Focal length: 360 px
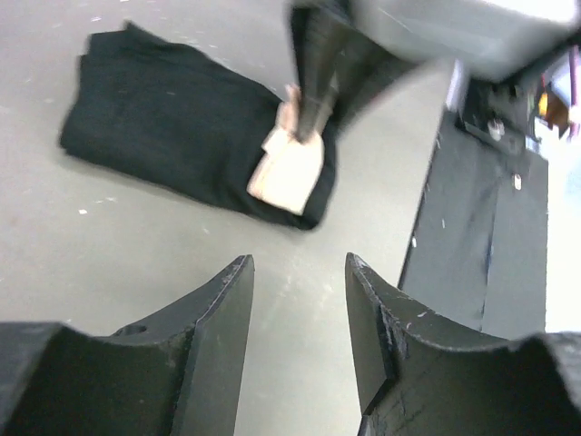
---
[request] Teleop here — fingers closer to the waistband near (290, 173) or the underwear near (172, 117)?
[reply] The waistband
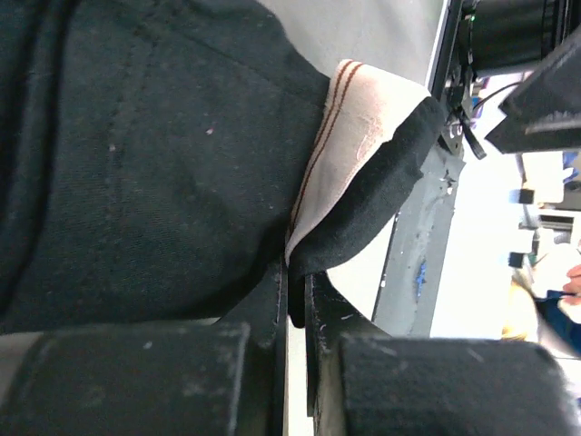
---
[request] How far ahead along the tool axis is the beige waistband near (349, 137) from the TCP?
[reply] Roughly 27 millimeters
